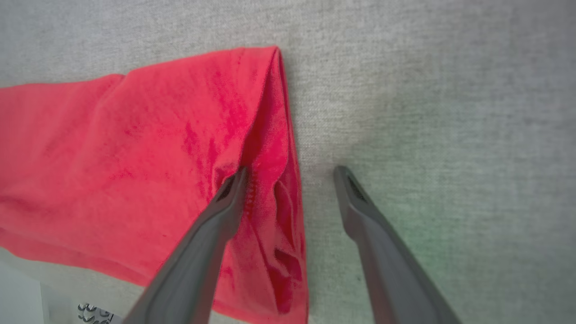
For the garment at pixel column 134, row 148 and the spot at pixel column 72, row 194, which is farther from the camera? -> the spot at pixel column 72, row 194
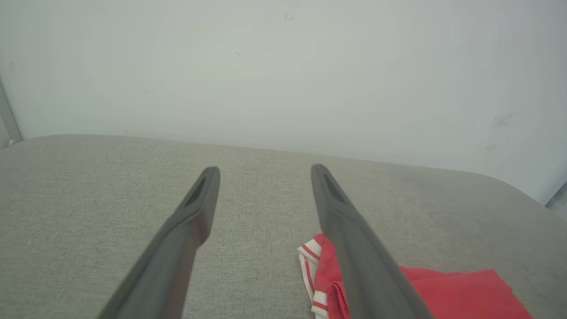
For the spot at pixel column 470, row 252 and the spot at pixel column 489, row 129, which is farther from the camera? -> the spot at pixel column 489, row 129
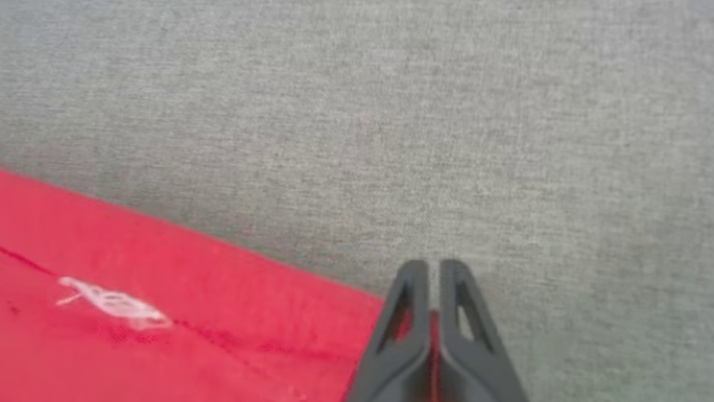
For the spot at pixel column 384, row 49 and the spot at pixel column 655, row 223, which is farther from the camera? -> the spot at pixel column 384, row 49
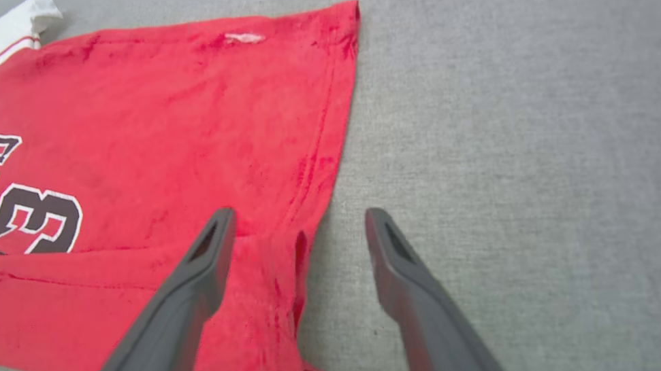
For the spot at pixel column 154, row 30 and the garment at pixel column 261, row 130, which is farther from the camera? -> the spot at pixel column 154, row 30
